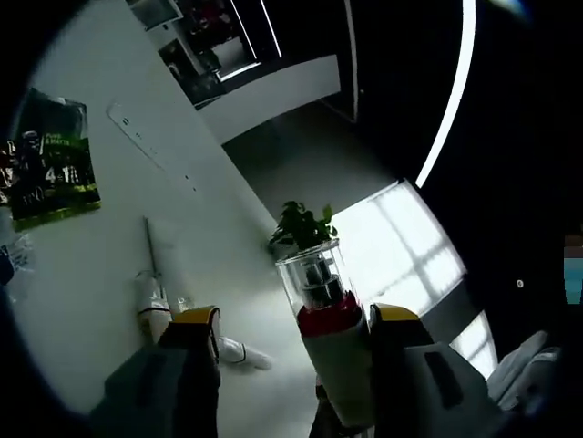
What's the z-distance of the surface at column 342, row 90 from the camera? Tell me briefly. 2.89 m from the camera.
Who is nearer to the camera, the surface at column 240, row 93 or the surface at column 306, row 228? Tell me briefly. It looks like the surface at column 306, row 228 is nearer.
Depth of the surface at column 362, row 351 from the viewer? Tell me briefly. The surface at column 362, row 351 sits about 0.08 m away.
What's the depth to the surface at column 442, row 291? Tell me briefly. Somewhere near 1.87 m.
